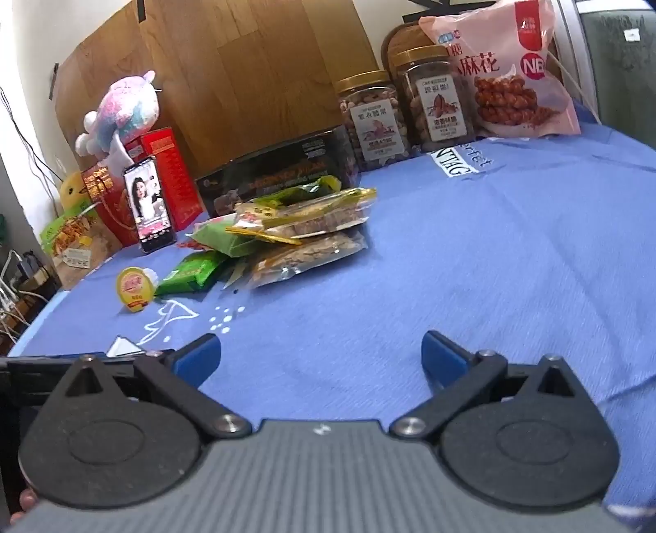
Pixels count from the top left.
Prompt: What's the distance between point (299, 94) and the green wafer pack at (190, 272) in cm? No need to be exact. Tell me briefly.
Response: I'd say 39 cm.

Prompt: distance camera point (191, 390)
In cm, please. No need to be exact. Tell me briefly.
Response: About 7 cm from the camera.

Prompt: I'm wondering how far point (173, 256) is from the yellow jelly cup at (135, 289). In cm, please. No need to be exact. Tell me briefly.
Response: ~12 cm

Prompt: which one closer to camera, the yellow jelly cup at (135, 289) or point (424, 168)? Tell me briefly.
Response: It's the yellow jelly cup at (135, 289).

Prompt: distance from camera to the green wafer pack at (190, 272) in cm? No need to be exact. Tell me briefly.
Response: The depth is 27 cm.

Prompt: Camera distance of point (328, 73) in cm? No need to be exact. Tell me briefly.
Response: It's about 47 cm away.

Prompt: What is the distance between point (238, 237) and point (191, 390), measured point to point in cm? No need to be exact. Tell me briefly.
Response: Straight line: 21 cm.

